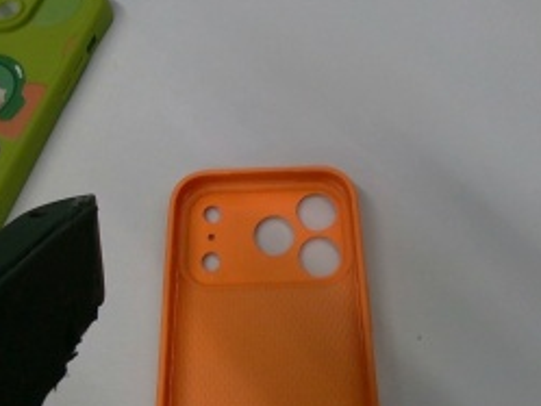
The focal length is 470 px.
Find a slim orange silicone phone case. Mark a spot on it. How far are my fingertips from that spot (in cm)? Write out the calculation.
Where the fingertips would meet: pixel (321, 203), depth ~ 11.2 cm
Slim orange silicone phone case: pixel (266, 352), depth ~ 17.1 cm
Forward = object depth - fingertip depth = 17.1 - 11.2 = 5.9 cm
Right of the fingertips ~ -1.5 cm
Down from the fingertips ~ 5.8 cm
Distance = sqrt(forward**2 + right**2 + down**2) = sqrt(5.9**2 + (-1.5)**2 + 5.8**2) = 8.4 cm
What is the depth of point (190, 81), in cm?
22.9
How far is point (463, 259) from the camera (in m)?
0.186
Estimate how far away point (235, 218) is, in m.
0.195
